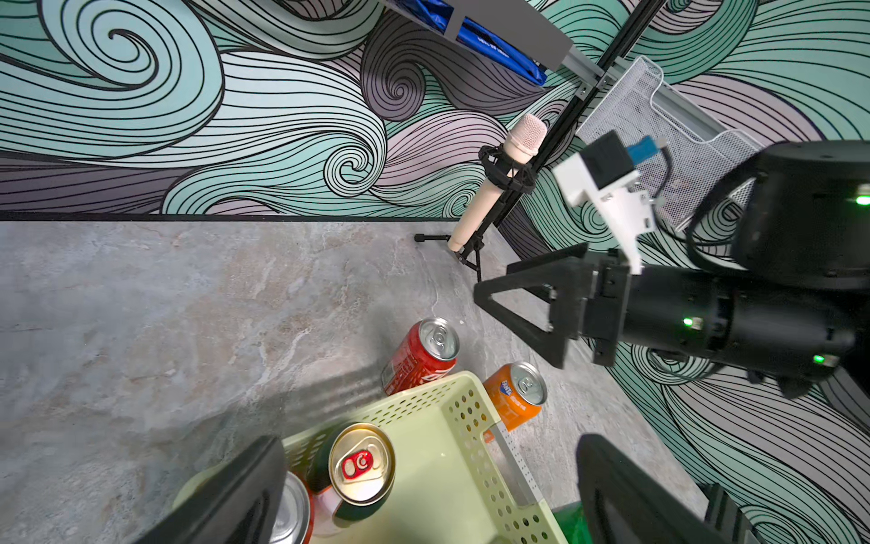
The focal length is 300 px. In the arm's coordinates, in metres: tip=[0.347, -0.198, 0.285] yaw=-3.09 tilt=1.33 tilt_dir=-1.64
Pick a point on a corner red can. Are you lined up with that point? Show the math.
Corner red can: pixel (424, 357)
Going straight down, the gripper lands: below the image
Error right in the image ≈ 0.072 m
Error up in the image ≈ 0.154 m
Image right, in the arm's axes = (cos(yaw), sin(yaw)) = (cos(-3.09), sin(-3.09)) = (-0.999, -0.052)
Image up, in the arm's axes = (-sin(yaw), cos(yaw)) = (0.052, -0.999)
Move = error right × image right + error up × image up = 0.072 × (-0.999, -0.052) + 0.154 × (0.052, -0.999) = (-0.064, -0.158) m
New position = tip + move = (0.347, -0.198) + (-0.064, -0.158) = (0.283, -0.356) m
Length of the move = √((-0.064)² + (-0.158)²) = 0.170 m
Lined up (within 0.02 m)? 0.170 ≥ 0.02, so no
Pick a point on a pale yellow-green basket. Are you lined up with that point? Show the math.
Pale yellow-green basket: pixel (451, 501)
Going straight down, the gripper lands: below the image
Error right in the image ≈ 0.155 m
Error up in the image ≈ 0.060 m
Image right, in the arm's axes = (cos(yaw), sin(yaw)) = (cos(-3.09), sin(-3.09)) = (-0.999, -0.052)
Image up, in the arm's axes = (-sin(yaw), cos(yaw)) = (0.052, -0.999)
Move = error right × image right + error up × image up = 0.155 × (-0.999, -0.052) + 0.060 × (0.052, -0.999) = (-0.152, -0.068) m
New position = tip + move = (0.347, -0.198) + (-0.152, -0.068) = (0.195, -0.266) m
Length of the move = √((-0.152)² + (-0.068)²) = 0.167 m
Lined up (within 0.02 m)? 0.167 ≥ 0.02, so no
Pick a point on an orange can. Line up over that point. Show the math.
Orange can: pixel (514, 386)
Going straight down, the gripper lands: below the image
Error right in the image ≈ 0.186 m
Error up in the image ≈ 0.147 m
Image right, in the arm's axes = (cos(yaw), sin(yaw)) = (cos(-3.09), sin(-3.09)) = (-0.999, -0.052)
Image up, in the arm's axes = (-sin(yaw), cos(yaw)) = (0.052, -0.999)
Move = error right × image right + error up × image up = 0.186 × (-0.999, -0.052) + 0.147 × (0.052, -0.999) = (-0.178, -0.157) m
New position = tip + move = (0.347, -0.198) + (-0.178, -0.157) = (0.169, -0.355) m
Length of the move = √((-0.178)² + (-0.157)²) = 0.237 m
Already lined up (within 0.02 m)? 0.237 ≥ 0.02, so no
